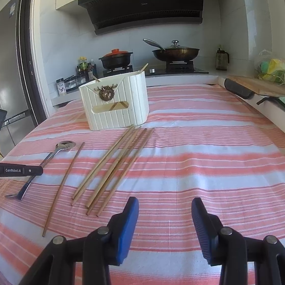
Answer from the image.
Tell which is farther away: point <88, 238> or point <182, 67>.
point <182, 67>
Going by depth from the camera, is the chopsticks at <116, 166> the nearer one relative to the wok at <176, 51>? True or false?
true
What depth would a depth sensor at the camera report for the black pot at <116, 58>?
38.0 in
Q: distance between the black pot at <116, 58> and the held spoon at <51, 158>?
35.0 in
